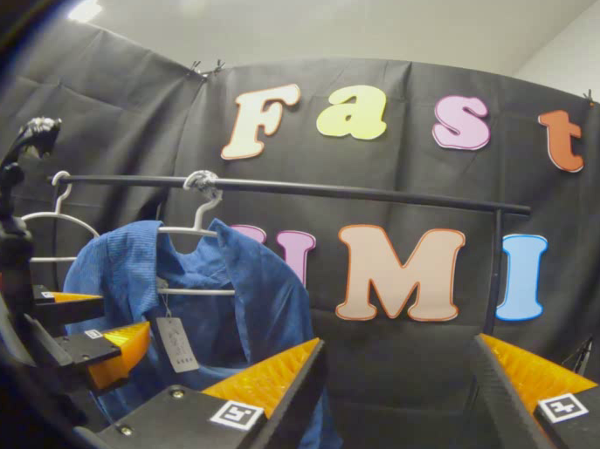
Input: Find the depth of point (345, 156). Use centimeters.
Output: Estimated at 84.6 cm.
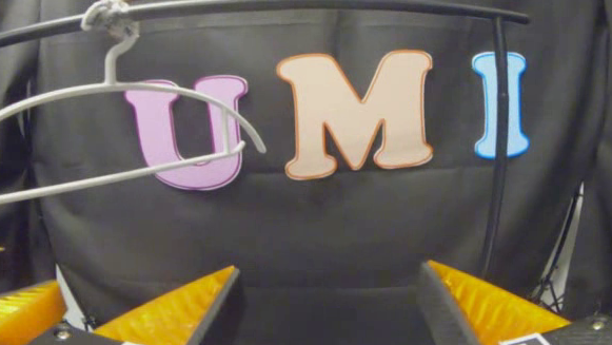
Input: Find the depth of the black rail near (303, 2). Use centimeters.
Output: Estimated at 29.8 cm.
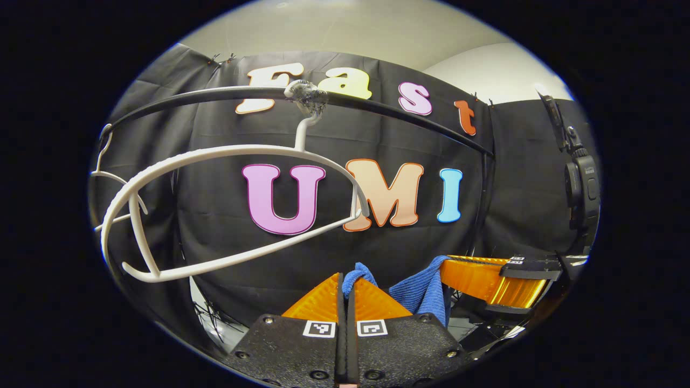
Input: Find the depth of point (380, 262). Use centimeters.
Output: Estimated at 64.2 cm.
